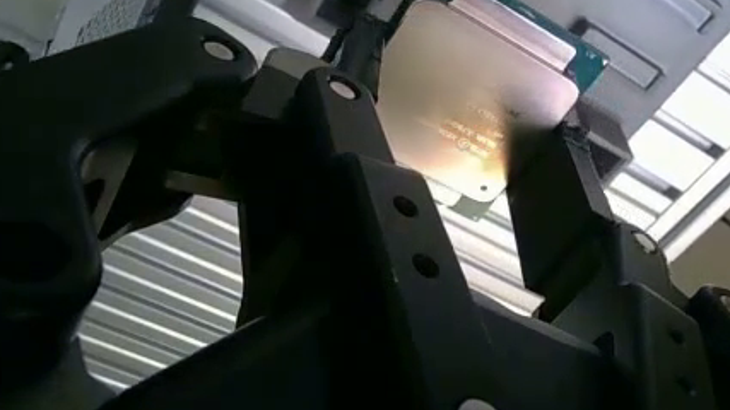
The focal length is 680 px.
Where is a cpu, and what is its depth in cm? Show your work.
Position in the image: (481, 101)
Edges: (385, 34), (533, 127)
Size in pixels = √((533 - 385)² + (127 - 34)²) = 175 px
Actual size ≈ 3.6 cm
Depth = focal length × actual size / size in pixels = 680 × 3.6 / 175 = 14.0 cm
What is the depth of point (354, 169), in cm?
8.8
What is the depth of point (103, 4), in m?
0.232
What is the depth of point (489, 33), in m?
0.131
